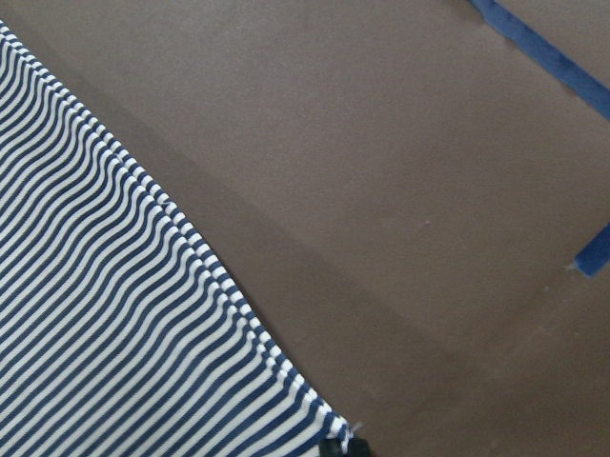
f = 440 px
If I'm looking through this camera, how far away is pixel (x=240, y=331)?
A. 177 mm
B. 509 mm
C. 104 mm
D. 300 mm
A
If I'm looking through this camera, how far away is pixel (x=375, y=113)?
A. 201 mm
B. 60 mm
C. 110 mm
A
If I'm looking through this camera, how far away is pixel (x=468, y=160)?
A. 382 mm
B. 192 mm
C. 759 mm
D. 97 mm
B
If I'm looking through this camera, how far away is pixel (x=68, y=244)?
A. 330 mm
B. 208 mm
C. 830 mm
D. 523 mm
B
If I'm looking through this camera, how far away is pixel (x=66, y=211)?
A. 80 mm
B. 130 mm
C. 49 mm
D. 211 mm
D
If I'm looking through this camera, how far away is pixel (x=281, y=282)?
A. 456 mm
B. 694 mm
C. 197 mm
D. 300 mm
C
